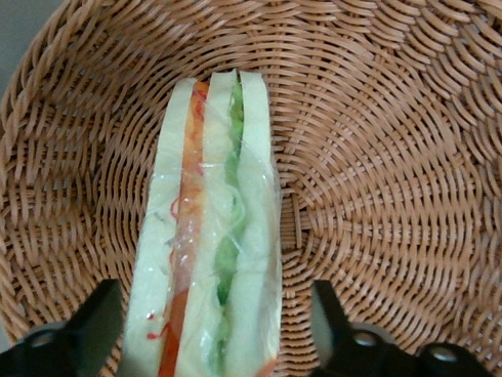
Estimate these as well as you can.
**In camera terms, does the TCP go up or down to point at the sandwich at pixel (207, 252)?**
Up.

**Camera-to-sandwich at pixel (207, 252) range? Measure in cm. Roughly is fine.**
Around 14 centimeters.

